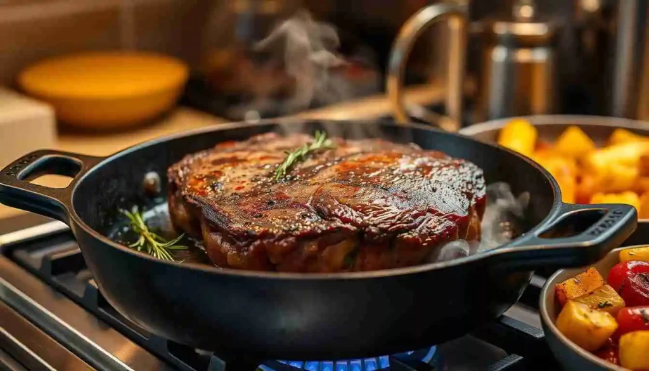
viewer distance to the rosemary sprig at 151,238:
0.803m
d(the pot handle at 573,243, the seared steak at 324,204):
0.160m
closer one (the seared steak, the pan rim):
the pan rim
sensor-to-spot at pixel 239,305 distance:
0.655m
the yellow ceramic bowl distance from lens:
1.317m
